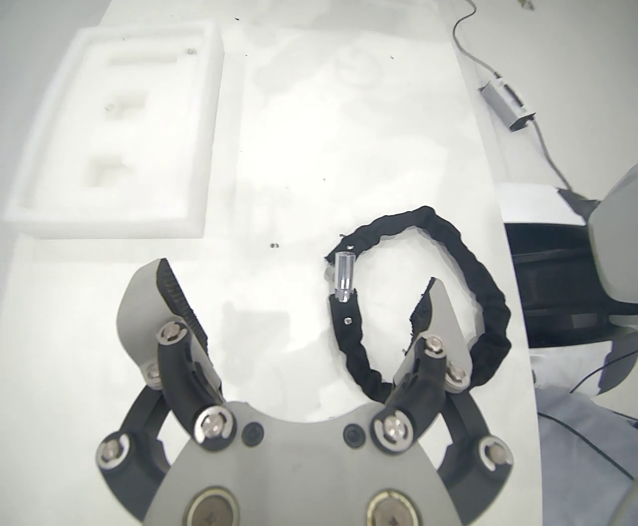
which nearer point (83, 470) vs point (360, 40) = point (83, 470)
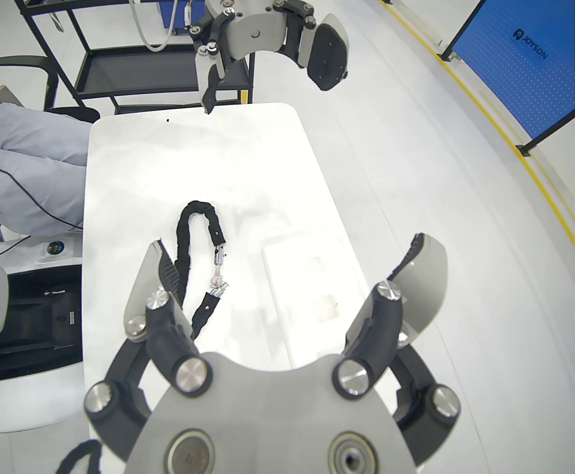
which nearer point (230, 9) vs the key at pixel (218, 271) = point (230, 9)
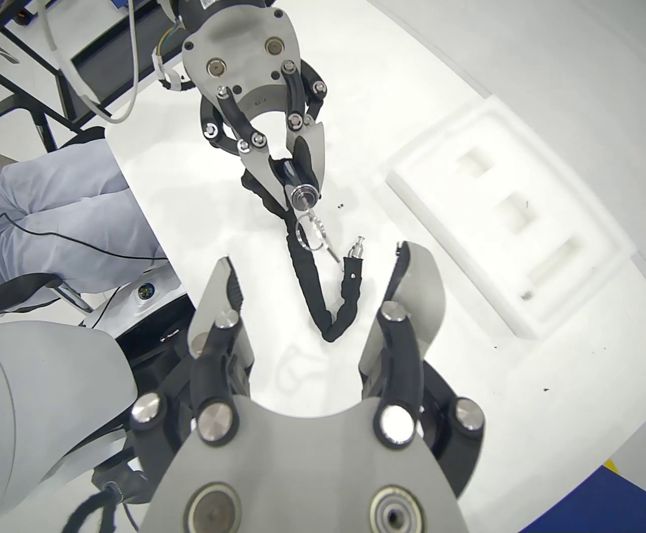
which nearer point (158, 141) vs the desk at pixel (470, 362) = the desk at pixel (470, 362)
